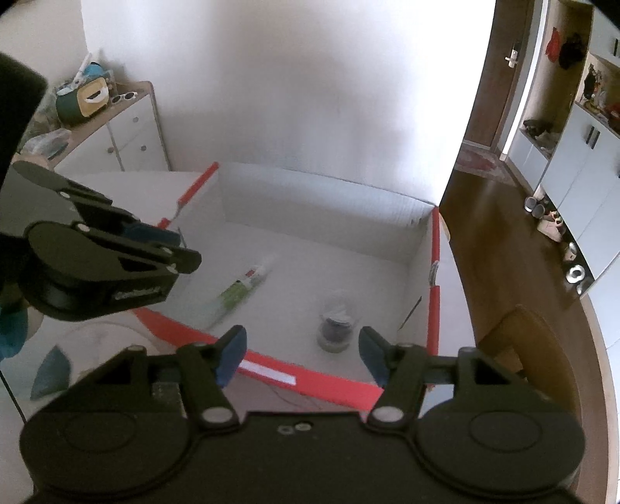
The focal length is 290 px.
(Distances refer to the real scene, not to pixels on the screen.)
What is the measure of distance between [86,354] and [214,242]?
0.228m

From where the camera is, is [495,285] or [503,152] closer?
[495,285]

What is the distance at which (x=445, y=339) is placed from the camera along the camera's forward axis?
0.297 meters

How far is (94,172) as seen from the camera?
0.710 m

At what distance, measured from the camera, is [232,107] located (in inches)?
37.73

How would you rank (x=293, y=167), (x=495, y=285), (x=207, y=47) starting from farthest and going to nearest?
(x=495, y=285) → (x=293, y=167) → (x=207, y=47)

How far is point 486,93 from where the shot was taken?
1792 millimetres

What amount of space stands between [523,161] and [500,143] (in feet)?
1.135

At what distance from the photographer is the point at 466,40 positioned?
2.016ft

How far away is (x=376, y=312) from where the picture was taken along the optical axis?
1.038 feet

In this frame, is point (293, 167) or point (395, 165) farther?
point (293, 167)

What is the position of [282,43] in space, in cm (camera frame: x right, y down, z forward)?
(-7.1, -73.1, 75.1)

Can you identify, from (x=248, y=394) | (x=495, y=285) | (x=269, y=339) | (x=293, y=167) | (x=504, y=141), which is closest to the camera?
(x=248, y=394)

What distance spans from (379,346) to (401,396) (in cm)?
4.4

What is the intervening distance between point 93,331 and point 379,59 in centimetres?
102.4

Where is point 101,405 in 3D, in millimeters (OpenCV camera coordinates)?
(-52, 36, 54)

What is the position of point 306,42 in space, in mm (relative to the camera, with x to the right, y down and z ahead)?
(8, -724, 739)

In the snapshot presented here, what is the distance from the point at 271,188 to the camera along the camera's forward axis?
0.337m

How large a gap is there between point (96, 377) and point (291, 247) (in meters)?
0.319

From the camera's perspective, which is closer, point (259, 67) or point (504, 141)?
point (259, 67)

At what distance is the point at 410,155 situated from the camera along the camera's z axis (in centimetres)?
101.6

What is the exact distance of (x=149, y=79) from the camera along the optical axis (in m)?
0.856

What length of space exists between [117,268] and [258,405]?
202mm
